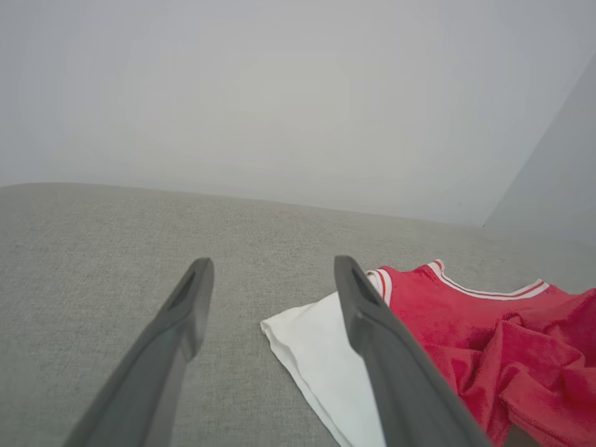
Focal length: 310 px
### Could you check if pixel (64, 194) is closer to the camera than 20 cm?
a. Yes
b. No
b.

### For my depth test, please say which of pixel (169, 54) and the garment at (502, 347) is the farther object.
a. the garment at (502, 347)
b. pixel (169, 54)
b.

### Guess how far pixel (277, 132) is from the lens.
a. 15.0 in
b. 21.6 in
b.

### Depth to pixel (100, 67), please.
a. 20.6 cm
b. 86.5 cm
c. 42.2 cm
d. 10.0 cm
c.

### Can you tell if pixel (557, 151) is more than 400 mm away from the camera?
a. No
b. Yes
b.

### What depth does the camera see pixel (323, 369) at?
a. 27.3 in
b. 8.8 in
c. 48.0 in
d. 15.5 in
b.

